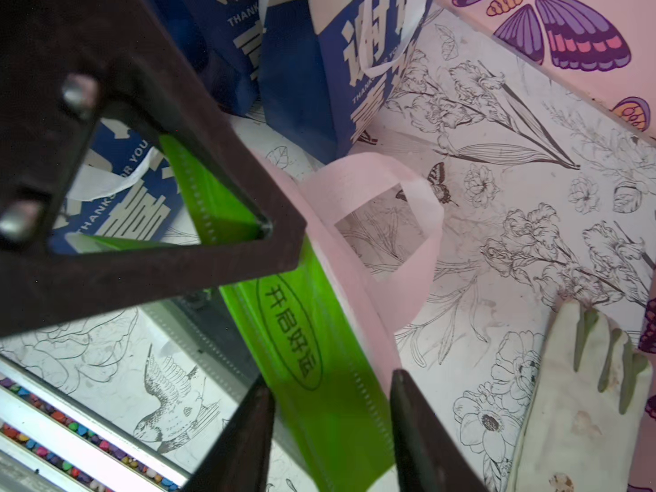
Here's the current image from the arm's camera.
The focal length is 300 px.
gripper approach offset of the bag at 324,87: 23 cm
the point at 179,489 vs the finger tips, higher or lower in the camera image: Lower
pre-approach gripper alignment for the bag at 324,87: Left by 1 cm, up by 6 cm
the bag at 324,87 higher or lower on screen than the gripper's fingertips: Higher
